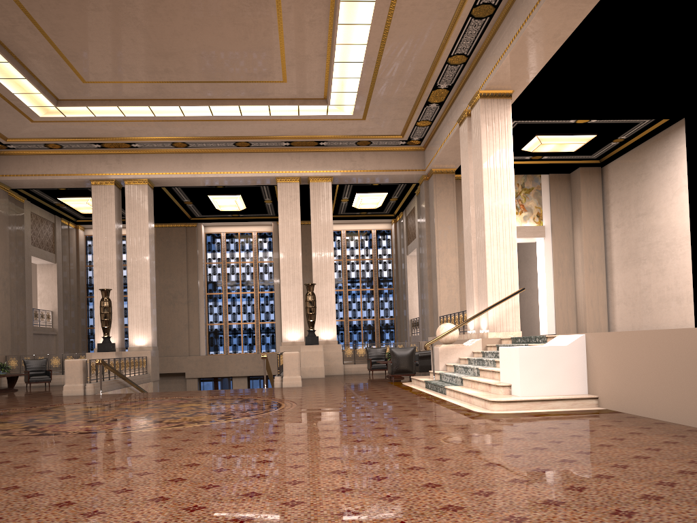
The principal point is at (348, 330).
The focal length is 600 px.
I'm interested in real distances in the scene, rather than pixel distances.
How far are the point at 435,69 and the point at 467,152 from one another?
6.65 ft

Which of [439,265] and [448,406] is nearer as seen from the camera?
[448,406]

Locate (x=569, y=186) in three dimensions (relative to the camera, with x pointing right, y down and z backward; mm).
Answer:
(7303, -4741, -19829)

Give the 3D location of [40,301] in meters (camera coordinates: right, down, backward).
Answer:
(-11.90, -1.12, -23.16)

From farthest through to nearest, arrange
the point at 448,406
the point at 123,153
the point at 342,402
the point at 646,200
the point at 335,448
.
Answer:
the point at 123,153 → the point at 646,200 → the point at 342,402 → the point at 448,406 → the point at 335,448

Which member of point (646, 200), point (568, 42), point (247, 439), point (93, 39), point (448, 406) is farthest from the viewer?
point (646, 200)

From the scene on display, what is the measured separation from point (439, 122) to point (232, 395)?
10.2m

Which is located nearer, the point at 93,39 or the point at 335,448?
the point at 335,448

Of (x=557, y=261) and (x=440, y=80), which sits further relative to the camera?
(x=557, y=261)

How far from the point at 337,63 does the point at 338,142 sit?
5046mm

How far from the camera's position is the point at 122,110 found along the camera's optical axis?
15.8 metres

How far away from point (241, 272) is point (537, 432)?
2175 cm

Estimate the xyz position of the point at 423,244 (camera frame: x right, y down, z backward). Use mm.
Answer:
(2484, -2851, -19989)

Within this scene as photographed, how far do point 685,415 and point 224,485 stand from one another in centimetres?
464

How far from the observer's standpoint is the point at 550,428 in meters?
6.11

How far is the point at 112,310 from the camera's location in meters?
18.7

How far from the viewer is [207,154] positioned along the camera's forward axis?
1886 centimetres

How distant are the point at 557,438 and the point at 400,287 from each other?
67.0 feet

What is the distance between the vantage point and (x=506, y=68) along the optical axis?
12014mm

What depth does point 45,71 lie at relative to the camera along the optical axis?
13.8 m

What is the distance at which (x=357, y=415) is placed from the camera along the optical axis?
7.75 metres

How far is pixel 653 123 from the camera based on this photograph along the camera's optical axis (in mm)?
15860

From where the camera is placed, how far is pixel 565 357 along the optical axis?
26.4 feet
